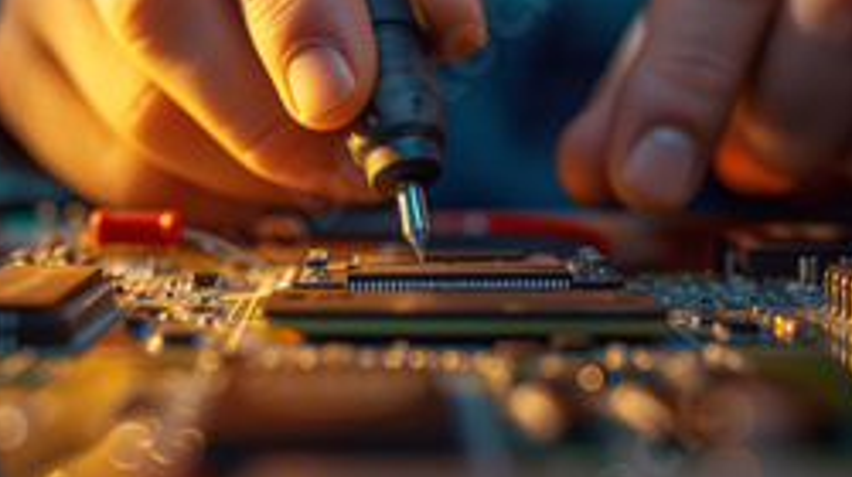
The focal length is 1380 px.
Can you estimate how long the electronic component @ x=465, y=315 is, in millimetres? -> Estimated 63 millimetres.
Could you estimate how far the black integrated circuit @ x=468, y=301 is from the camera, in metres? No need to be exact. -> The camera is 0.22 metres from the black integrated circuit @ x=468, y=301.
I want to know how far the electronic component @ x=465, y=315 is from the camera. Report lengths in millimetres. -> I'd say 217 millimetres.
